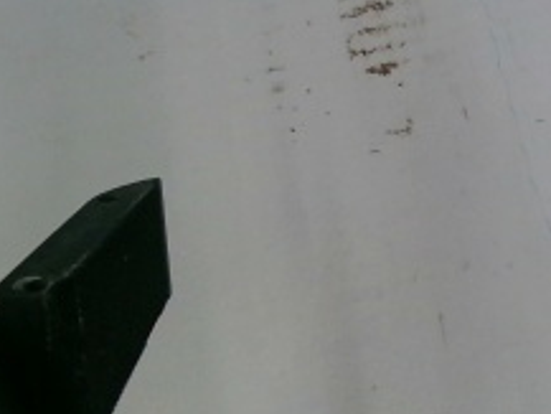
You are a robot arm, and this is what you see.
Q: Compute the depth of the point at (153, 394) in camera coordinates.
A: Approx. 0.251m
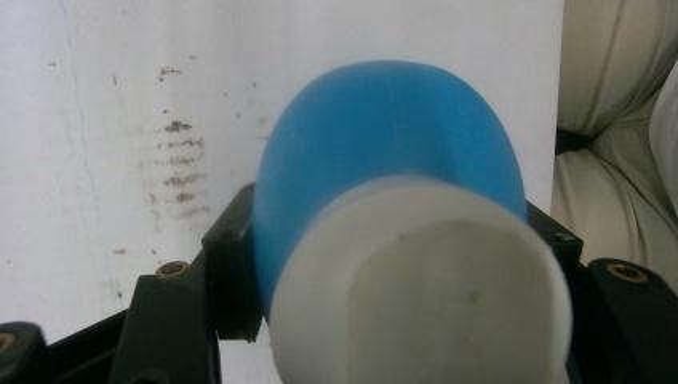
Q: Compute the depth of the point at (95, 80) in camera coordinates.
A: Approx. 0.214m
